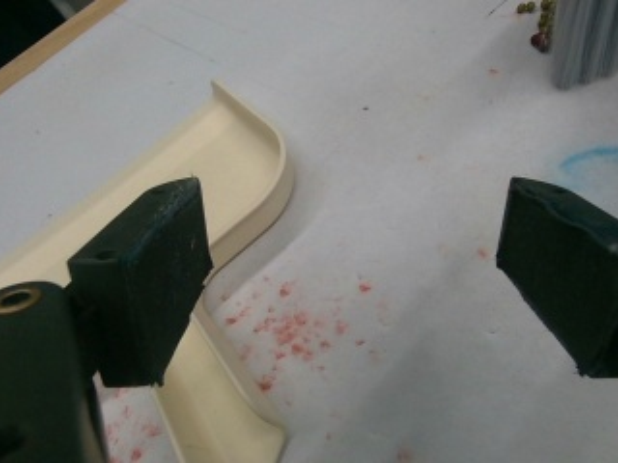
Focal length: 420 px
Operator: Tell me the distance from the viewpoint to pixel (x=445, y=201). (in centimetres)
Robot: About 16.8 cm.
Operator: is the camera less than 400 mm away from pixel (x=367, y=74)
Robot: yes
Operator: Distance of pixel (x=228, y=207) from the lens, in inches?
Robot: Maybe 7.9 in.
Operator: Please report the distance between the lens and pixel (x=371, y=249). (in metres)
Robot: Depth: 0.167 m.
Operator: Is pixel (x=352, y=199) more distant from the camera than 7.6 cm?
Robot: yes
